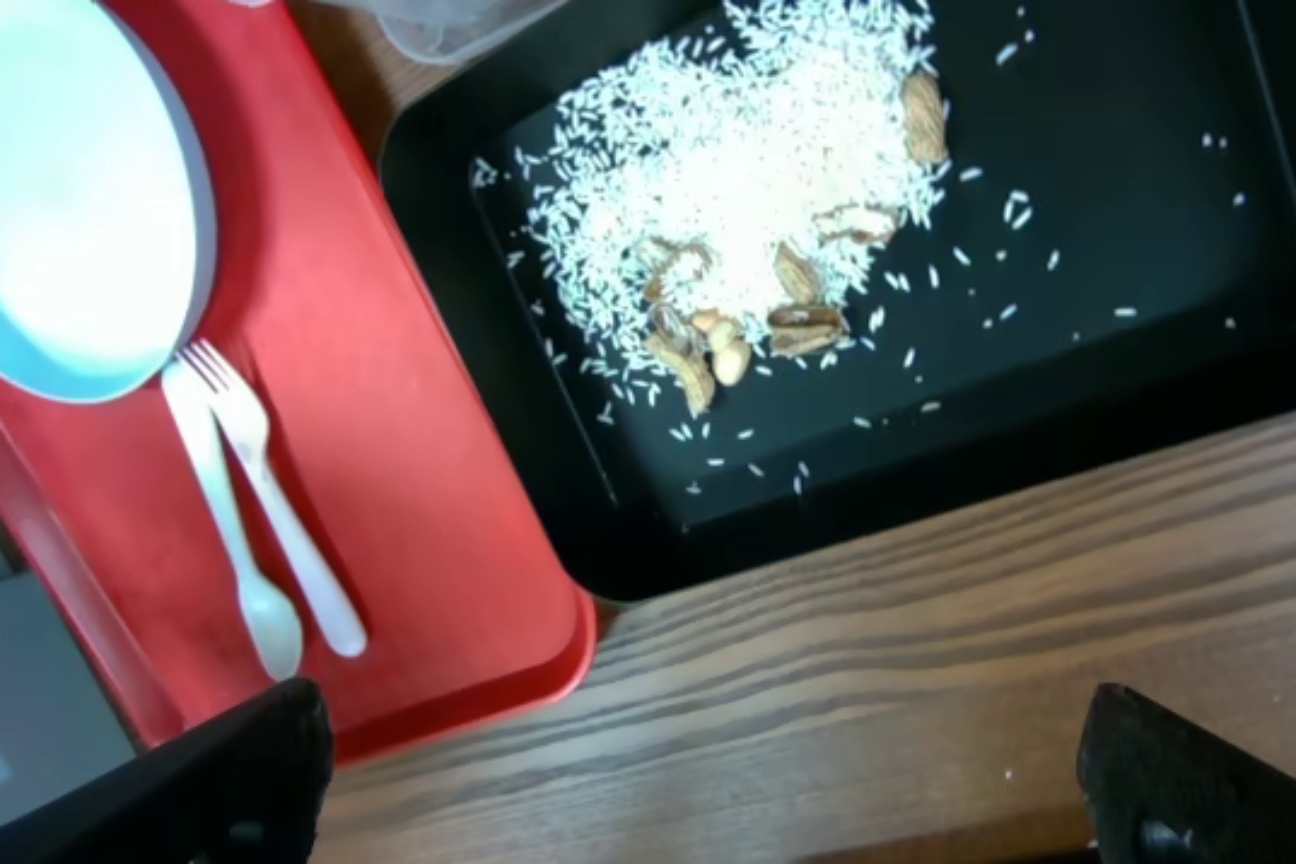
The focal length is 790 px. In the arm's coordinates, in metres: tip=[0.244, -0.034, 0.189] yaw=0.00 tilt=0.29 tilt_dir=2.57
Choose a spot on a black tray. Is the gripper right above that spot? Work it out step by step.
Black tray: pixel (1292, 266)
Spot straight below the gripper: (840, 385)
Gap right in the picture ≈ 0.133 m
Gap up in the picture ≈ 0.044 m
Picture right, in the arm's axes = (cos(yaw), sin(yaw)) = (cos(0.00), sin(0.00)) = (1.000, 0.000)
Picture up, in the arm's axes = (-sin(yaw), cos(yaw)) = (0.000, 1.000)
Move = gap right × picture right + gap up × picture up = 0.133 × (1.000, 0.000) + 0.044 × (0.000, 1.000) = (0.133, 0.044) m
Goal = tip + move = (0.244, -0.034) + (0.133, 0.044) = (0.377, 0.010) m
Distance to move = √(0.133² + 0.044²) = 0.140 m
Lined up (within 0.02 m)? 0.140 ≥ 0.02, so no
